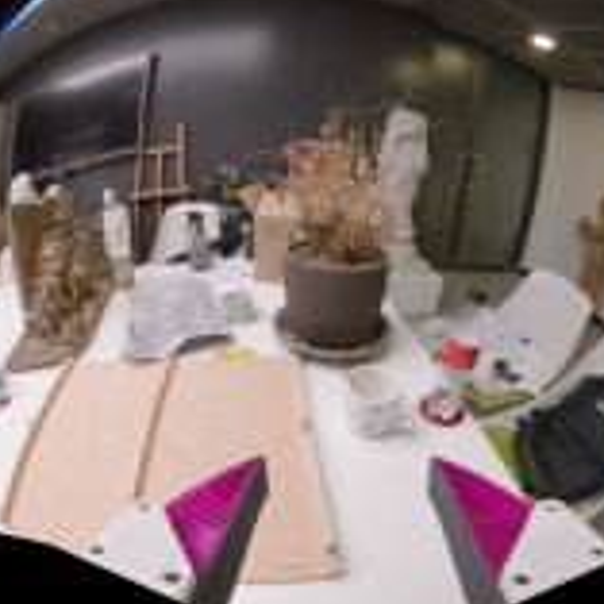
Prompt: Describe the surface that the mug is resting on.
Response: The mug is resting on a smooth white tabletop.

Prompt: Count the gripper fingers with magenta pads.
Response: There are two gripper fingers with magenta pads.

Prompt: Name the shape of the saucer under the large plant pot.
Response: The saucer is round.

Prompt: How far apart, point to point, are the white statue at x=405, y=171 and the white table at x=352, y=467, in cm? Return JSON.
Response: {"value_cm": 221.8}

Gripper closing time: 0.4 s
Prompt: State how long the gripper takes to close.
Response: The gripper takes 0.4 s to close.

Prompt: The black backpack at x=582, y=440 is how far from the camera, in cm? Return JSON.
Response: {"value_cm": 59.8}

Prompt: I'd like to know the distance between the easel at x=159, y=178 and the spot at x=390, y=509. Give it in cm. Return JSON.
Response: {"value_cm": 263.6}

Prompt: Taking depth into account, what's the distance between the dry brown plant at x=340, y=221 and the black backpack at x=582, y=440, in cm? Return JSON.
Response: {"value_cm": 84.4}

